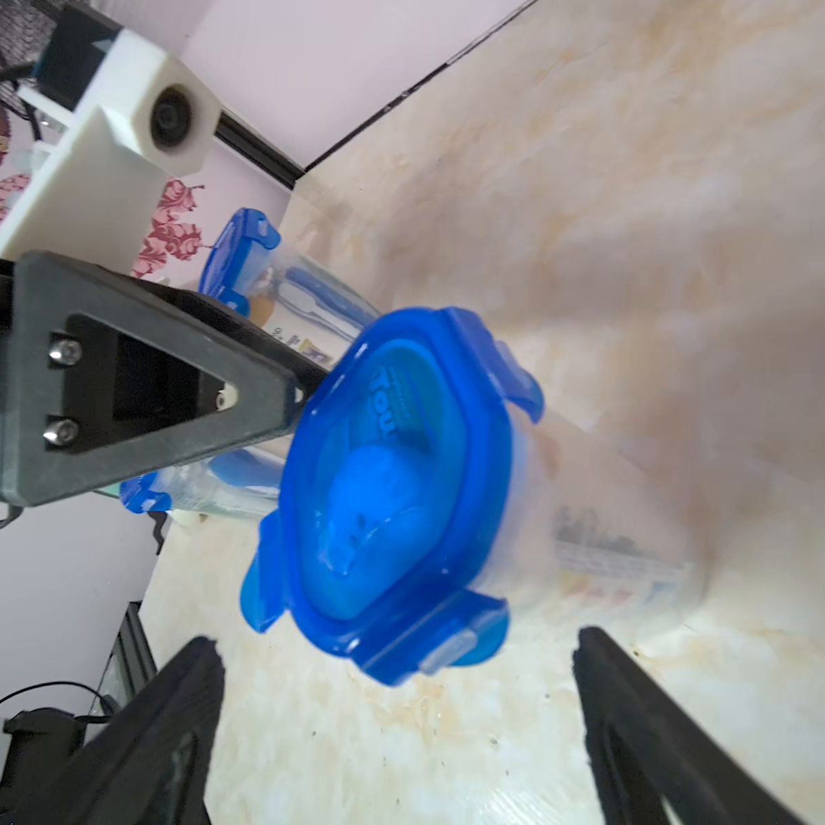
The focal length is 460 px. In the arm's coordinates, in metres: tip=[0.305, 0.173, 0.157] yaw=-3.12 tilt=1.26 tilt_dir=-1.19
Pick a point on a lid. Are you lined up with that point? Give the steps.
Lid: at (379, 534)
Going straight down, the gripper lands at: (426, 665)
Offset right in the picture: about -0.006 m
Offset up in the picture: about 0.026 m
Picture right, in the arm's axes = (cos(yaw), sin(yaw)) = (cos(-3.12), sin(-3.12)) = (-1.000, -0.022)
Picture up, in the arm's axes = (-sin(yaw), cos(yaw)) = (0.022, -1.000)
Move = offset right * picture right + offset up * picture up = -0.006 * (-1.000, -0.022) + 0.026 * (0.022, -1.000) = (0.007, -0.026) m
Goal = tip + move = (0.305, 0.173) + (0.007, -0.026) = (0.312, 0.147) m
Distance to move = sqrt(0.007^2 + (-0.026)^2) = 0.027 m
Lined up (within 0.02 m)? 0.027 >= 0.02, so no
